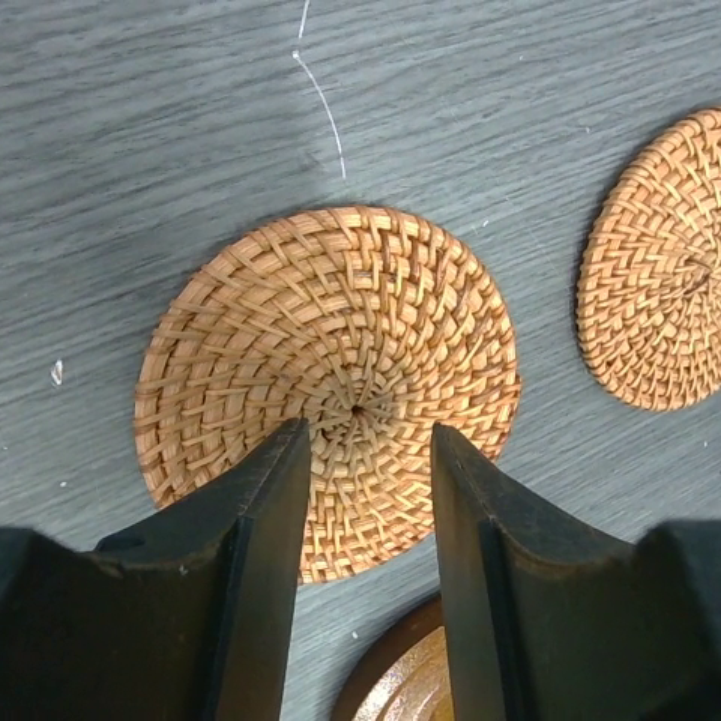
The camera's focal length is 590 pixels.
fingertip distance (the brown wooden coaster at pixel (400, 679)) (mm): 96
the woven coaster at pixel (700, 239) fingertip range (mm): 122
